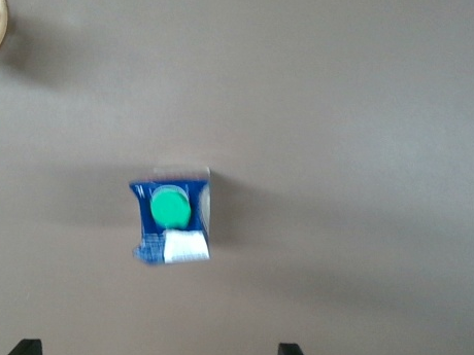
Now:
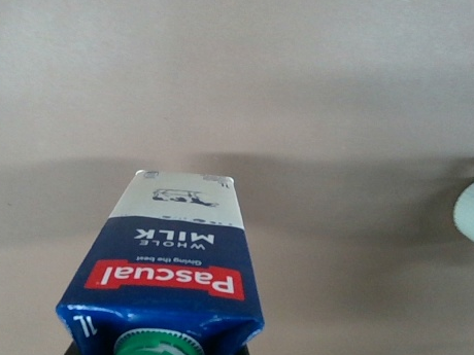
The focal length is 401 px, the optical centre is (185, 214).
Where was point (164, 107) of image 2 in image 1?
[251, 173]
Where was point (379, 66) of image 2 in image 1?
[419, 175]
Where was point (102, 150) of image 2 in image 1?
hidden
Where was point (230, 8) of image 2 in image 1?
[316, 112]
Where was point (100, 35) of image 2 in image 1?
[216, 110]
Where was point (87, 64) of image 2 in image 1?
[200, 129]
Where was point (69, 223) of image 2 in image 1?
hidden
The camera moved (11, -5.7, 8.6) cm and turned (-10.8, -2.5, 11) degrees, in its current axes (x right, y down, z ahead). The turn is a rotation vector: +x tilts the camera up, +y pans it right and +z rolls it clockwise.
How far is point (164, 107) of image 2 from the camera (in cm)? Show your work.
Same point in image 1: (251, 173)
Lens distortion: small
Without the rotation = (251, 173) rotated by (10.8, 2.5, -11) degrees = (255, 80)
Disparity in x = 255 − 164 = 91 px
Pixels from centre = 255 − 185 = 70 px
Depth = (focal length × move right − pixels from centre × move ahead) ÷ disparity = (401 × 11 − 70 × 8.6) ÷ 91 = (4411 − 602) ÷ 91 = 3809 ÷ 91 = 41.9 cm
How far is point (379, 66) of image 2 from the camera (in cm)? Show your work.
Same point in image 1: (419, 175)
Lens distortion: small
Without the rotation = (419, 175) rotated by (10.8, 2.5, -11) degrees = (435, 44)
Disparity in x = 435 − 379 = 56 px
Pixels from centre = 435 − 185 = 250 px
Depth = (focal length × move right − pixels from centre × move ahead) ÷ disparity = (401 × 11 − 250 × 8.6) ÷ 56 = (4411 − 2150) ÷ 56 = 2261 ÷ 56 = 40.4 cm
